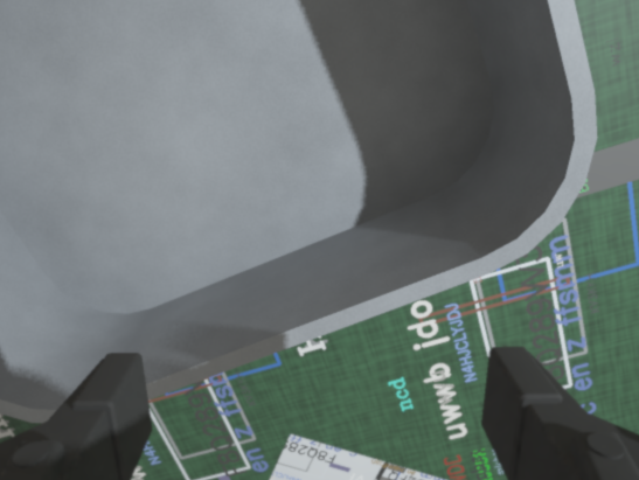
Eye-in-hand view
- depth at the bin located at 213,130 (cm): 20.1
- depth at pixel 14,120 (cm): 19.8
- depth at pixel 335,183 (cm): 21.0
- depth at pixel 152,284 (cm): 22.7
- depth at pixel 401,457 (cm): 27.3
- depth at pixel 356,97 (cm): 19.6
